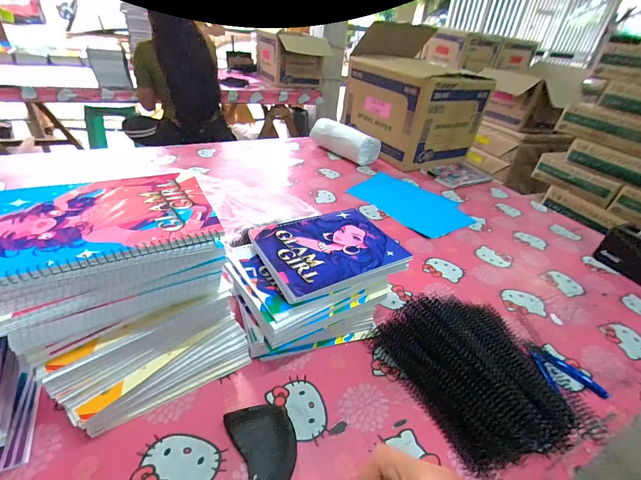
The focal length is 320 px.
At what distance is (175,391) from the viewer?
1.366 feet

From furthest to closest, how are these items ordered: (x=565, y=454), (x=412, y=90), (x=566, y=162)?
(x=566, y=162) → (x=412, y=90) → (x=565, y=454)

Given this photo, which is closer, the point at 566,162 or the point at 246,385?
the point at 246,385

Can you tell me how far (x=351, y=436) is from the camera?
407mm

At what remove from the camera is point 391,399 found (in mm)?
451

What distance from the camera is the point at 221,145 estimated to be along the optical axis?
3.798 feet

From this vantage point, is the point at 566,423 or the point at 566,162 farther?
the point at 566,162

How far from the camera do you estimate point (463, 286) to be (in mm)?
657

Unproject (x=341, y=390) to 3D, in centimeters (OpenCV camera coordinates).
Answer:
(2.9, 21.0, 45.4)

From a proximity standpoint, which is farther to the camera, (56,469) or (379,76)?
(379,76)

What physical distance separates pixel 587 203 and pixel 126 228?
1.930 meters

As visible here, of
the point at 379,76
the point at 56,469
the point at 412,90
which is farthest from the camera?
the point at 379,76

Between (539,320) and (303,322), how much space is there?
0.454m

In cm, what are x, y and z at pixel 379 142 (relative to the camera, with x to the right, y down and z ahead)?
(19.7, -32.8, 108.8)

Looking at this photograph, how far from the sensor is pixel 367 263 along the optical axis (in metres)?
0.449

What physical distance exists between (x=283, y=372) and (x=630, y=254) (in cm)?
87.0

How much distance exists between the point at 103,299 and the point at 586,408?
62.4 centimetres

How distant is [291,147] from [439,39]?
1838mm

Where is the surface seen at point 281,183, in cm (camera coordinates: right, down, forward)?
(-11.6, -17.1, 97.3)

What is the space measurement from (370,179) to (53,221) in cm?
86.1

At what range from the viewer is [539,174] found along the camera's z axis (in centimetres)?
175.0

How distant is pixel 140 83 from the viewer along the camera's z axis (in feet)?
5.134

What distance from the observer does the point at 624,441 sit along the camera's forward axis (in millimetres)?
1209
